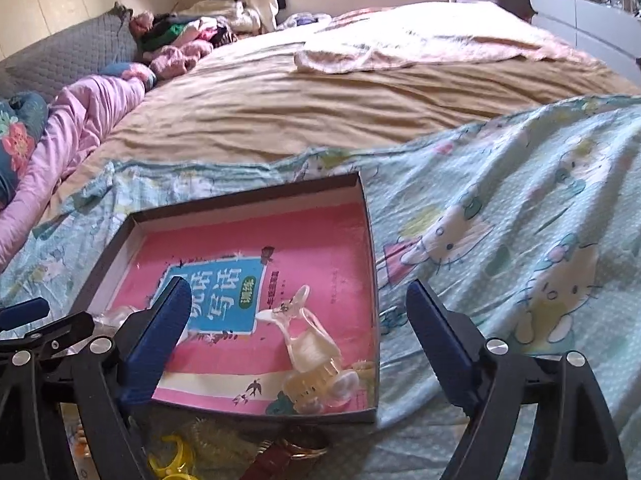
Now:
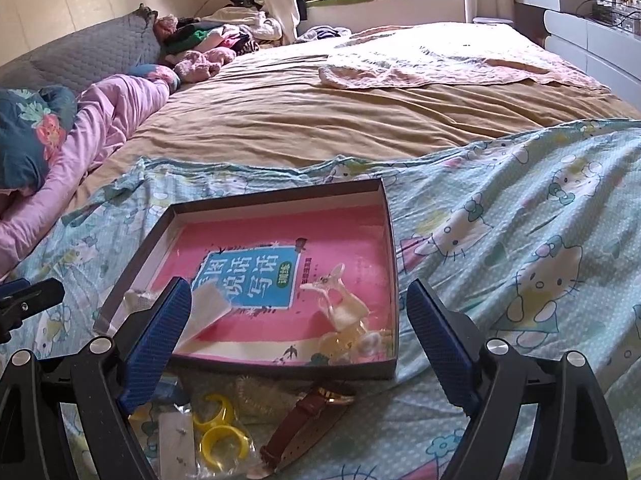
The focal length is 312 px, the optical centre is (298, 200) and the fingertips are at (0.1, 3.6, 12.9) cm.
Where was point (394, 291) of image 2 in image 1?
[376, 312]
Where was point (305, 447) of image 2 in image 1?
out of view
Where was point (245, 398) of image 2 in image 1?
[203, 442]
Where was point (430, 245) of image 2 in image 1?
[419, 252]
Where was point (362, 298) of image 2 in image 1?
[336, 325]
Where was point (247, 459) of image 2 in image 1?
out of view
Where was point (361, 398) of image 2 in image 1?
[337, 446]
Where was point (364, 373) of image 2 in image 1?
[338, 419]
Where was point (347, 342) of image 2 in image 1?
[314, 386]
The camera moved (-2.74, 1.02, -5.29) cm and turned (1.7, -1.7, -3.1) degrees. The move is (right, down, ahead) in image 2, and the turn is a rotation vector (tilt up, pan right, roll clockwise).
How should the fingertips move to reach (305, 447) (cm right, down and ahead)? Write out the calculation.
Match in image 1: out of view, so can't triangulate
Depth by eye ≈ 17.1 cm
Right of the camera ≈ 0.5 cm
Down from the camera ≈ 17.7 cm
From the fingertips = (right, down, depth) - fingertips = (0.5, 17.7, 17.1) - (0.1, 3.6, 12.9) = (0.4, 14.1, 4.2) cm
Would the fingertips close on that exact spot? no
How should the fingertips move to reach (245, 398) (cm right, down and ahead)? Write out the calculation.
Match in image 1: (203, 442)
Lens distortion: too large to triangulate
Depth by eye ≈ 20.6 cm
Right of the camera ≈ -4.1 cm
Down from the camera ≈ 15.5 cm
From the fingertips = (right, down, depth) - fingertips = (-4.1, 15.5, 20.6) - (0.1, 3.6, 12.9) = (-4.2, 11.9, 7.7) cm
Would the fingertips close on that exact spot? no
